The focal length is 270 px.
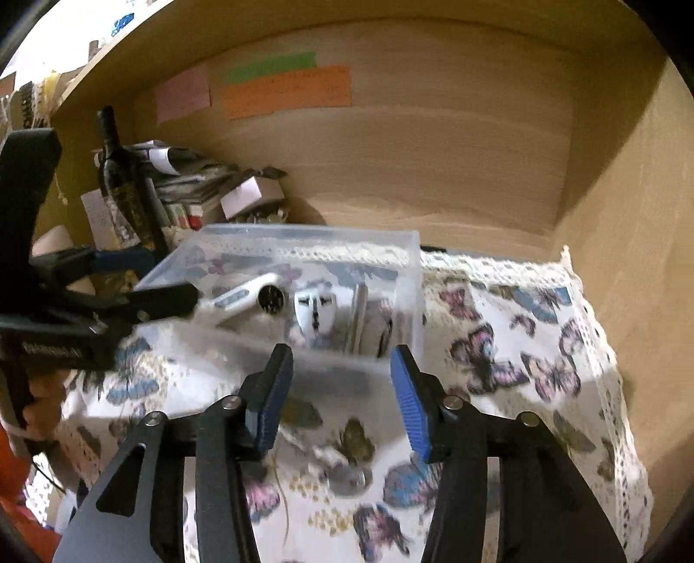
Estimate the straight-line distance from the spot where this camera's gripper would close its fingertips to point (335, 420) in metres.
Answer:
0.082

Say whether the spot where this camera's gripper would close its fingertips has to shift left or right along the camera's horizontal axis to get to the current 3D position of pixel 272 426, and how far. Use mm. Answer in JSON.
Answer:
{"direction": "left", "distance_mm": 23}

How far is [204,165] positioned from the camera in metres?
0.372

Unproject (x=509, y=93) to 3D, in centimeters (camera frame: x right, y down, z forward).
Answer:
(21.8, -24.9, 22.2)

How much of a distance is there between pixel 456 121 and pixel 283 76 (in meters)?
0.248

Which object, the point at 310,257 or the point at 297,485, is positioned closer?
the point at 297,485

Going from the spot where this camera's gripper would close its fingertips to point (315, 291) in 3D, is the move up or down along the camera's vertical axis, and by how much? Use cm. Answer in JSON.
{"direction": "up", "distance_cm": 3.3}

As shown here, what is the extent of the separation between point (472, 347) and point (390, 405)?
9.9 centimetres

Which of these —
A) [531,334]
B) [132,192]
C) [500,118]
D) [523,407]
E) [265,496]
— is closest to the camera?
[265,496]

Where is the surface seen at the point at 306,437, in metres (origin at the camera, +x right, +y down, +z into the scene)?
(-0.024, 0.110, 0.172)

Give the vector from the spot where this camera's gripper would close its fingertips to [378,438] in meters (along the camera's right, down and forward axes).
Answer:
(0.026, 0.072, 0.040)

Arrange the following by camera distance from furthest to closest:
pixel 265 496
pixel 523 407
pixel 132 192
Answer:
pixel 132 192 → pixel 523 407 → pixel 265 496

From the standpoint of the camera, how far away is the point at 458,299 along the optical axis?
0.909ft

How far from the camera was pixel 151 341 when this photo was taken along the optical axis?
214 mm

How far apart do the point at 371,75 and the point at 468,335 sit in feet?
1.100

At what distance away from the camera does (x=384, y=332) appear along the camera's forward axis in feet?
0.816

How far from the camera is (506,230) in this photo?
1.114 ft

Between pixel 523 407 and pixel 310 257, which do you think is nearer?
pixel 523 407

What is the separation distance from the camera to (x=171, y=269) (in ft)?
0.821

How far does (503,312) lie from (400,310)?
118 millimetres

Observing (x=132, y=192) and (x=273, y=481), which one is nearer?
(x=273, y=481)

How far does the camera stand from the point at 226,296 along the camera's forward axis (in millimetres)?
270

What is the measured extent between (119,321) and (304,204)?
360 millimetres

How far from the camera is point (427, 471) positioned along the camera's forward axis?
14.4 cm

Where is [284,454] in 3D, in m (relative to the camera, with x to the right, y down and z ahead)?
(-0.039, 0.119, 0.160)

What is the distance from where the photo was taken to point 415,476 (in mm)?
142

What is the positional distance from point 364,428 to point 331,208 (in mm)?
324
